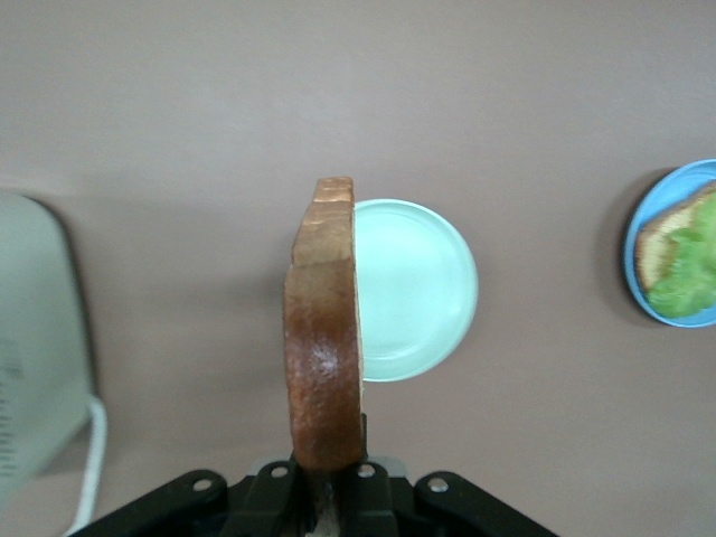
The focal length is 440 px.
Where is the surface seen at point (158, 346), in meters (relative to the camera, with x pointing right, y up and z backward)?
(-0.220, -0.079, -0.467)

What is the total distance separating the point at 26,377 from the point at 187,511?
295 mm

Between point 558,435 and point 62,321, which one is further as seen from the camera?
point 558,435

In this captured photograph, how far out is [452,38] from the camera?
0.449 m

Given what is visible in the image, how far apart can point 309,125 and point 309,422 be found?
1.288 ft

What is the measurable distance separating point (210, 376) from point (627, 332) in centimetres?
50.3

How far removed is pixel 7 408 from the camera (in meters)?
0.293

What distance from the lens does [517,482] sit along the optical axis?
1.824 ft

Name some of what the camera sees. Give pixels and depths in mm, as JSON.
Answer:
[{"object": "blue plate", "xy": [633, 280], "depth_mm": 490}, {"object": "pale mint-green plate", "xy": [420, 286], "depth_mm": 486}]

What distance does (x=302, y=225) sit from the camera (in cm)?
12.9

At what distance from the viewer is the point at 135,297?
0.454 m

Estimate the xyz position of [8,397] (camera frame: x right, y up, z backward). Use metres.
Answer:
(-0.242, -0.085, -0.295)

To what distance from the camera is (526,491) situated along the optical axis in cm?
56.0

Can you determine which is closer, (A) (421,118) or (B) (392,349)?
(A) (421,118)

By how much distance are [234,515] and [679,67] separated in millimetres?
616

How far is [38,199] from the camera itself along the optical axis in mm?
427

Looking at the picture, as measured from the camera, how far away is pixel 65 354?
0.363 meters

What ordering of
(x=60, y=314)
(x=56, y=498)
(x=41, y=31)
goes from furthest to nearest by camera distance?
(x=56, y=498) → (x=41, y=31) → (x=60, y=314)
